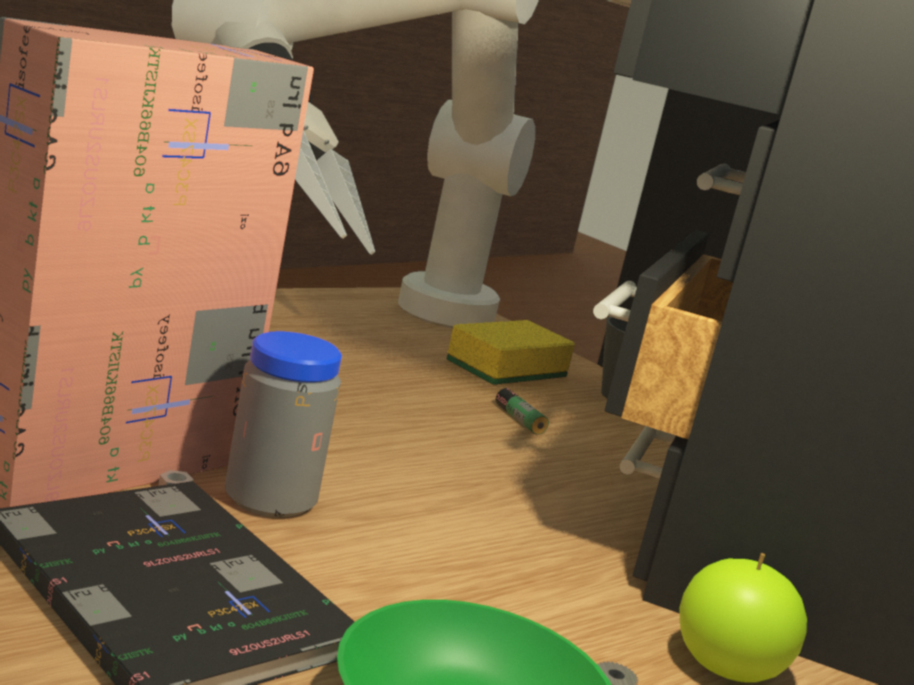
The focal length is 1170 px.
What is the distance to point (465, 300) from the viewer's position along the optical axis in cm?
128.9

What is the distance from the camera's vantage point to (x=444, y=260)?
129.8 cm

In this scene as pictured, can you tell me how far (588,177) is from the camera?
6.305 meters

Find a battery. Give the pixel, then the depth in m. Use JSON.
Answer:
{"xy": [522, 411], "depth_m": 1.040}

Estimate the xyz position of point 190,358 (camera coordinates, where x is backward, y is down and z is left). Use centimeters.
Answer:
(-77.4, 1.0, 17.7)

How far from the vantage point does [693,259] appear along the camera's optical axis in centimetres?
90.3

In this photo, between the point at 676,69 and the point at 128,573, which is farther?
the point at 676,69

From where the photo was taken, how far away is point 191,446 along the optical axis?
803mm

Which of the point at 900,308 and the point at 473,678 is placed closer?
the point at 473,678

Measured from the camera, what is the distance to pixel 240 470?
0.769 m

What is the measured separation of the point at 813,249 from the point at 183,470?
440 millimetres

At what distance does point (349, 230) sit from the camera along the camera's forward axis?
5052 mm

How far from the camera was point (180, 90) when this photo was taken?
2.280 feet

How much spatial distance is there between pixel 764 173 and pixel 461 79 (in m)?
0.558

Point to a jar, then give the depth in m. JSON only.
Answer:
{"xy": [283, 424], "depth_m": 0.751}

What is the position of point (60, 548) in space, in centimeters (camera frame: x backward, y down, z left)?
(-65.8, 11.6, 22.4)

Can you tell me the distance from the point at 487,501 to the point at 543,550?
2.94 inches

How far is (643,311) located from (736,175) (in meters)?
0.178

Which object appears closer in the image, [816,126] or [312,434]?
[816,126]
